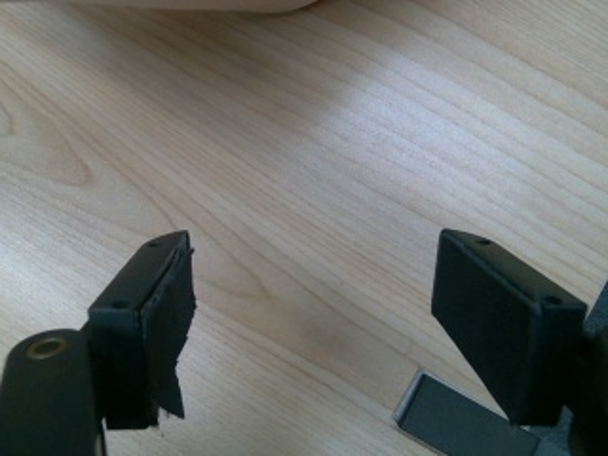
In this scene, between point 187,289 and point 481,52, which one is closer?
point 187,289

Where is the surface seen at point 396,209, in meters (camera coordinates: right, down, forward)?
(0.034, -0.007, 0.155)

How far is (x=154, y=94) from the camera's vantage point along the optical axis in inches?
6.13

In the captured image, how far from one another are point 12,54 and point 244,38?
92mm

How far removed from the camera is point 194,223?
15.0 centimetres

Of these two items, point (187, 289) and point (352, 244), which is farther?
point (352, 244)

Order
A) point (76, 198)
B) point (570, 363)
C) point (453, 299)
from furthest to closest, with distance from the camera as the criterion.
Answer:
point (76, 198), point (453, 299), point (570, 363)

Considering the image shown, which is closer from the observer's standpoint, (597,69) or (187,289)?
(187,289)

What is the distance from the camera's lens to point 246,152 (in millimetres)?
155

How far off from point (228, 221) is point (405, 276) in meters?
0.068

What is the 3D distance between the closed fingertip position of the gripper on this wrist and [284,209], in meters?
0.044

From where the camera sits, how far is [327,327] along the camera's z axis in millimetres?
148

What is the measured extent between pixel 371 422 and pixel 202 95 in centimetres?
13.5

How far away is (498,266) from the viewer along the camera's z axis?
0.268 ft

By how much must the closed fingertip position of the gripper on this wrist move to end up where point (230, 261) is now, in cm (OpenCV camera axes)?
(-2.8, 0.4, 3.6)

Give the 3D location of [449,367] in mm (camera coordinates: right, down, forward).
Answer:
(51, 49, 149)

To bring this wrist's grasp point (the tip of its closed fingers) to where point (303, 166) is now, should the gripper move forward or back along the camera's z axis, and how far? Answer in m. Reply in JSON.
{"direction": "forward", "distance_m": 0.043}

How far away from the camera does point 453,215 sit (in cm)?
15.7

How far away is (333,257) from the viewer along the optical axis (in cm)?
15.2

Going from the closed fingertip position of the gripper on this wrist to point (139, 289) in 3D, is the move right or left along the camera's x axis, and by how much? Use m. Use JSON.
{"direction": "left", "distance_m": 0.031}

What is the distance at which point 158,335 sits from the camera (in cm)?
7.2

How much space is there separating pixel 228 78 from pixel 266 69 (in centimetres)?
1.5

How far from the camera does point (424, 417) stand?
145mm

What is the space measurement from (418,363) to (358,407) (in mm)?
26

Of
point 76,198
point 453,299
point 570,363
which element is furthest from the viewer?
point 76,198

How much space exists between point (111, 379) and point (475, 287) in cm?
7.1

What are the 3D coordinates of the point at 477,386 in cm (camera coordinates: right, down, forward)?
(6.1, 5.6, 14.9)
